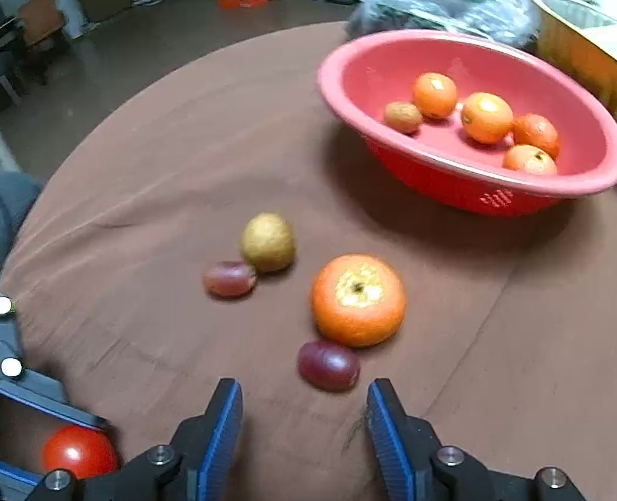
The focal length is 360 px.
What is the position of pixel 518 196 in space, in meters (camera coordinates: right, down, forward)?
(0.104, -0.030, 0.157)

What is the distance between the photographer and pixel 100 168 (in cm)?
27.7

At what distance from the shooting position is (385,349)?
153 mm

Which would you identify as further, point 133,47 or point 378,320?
point 133,47

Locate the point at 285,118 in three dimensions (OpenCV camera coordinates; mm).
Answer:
(-18, -107, 278)

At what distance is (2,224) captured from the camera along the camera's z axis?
229 mm

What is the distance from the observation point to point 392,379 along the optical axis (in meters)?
0.144

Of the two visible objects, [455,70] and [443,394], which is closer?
[443,394]

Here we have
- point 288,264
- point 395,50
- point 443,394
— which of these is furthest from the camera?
point 395,50

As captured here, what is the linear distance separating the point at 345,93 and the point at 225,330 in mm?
152

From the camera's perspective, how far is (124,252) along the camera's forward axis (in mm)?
208

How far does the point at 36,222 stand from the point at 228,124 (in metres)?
0.187

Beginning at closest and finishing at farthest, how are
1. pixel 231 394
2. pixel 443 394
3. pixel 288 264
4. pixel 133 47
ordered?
pixel 231 394 < pixel 443 394 < pixel 288 264 < pixel 133 47

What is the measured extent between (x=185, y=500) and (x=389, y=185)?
0.647 ft

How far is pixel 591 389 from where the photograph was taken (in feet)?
0.410

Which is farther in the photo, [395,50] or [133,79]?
[133,79]

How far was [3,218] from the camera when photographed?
23.2cm

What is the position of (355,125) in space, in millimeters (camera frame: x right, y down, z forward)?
(22, -59, 162)

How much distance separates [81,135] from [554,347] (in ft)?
5.862

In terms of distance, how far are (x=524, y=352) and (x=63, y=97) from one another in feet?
8.761

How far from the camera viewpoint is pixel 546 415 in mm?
123

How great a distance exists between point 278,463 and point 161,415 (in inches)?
2.34

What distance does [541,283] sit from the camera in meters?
0.164
